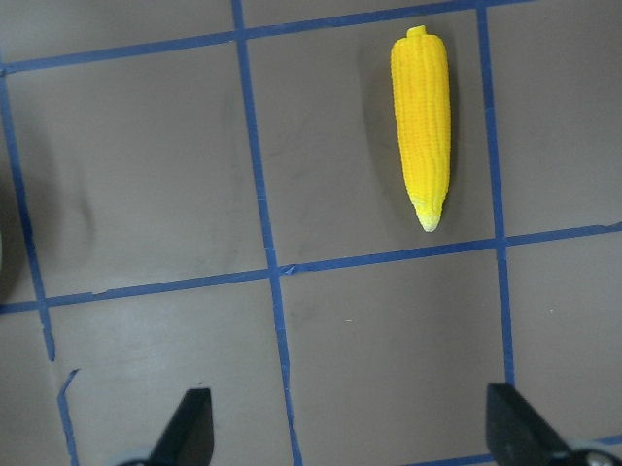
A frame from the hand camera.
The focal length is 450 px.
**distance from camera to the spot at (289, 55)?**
43.9 cm

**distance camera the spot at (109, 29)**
43.5 cm

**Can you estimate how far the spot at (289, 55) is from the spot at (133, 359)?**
35.1 cm

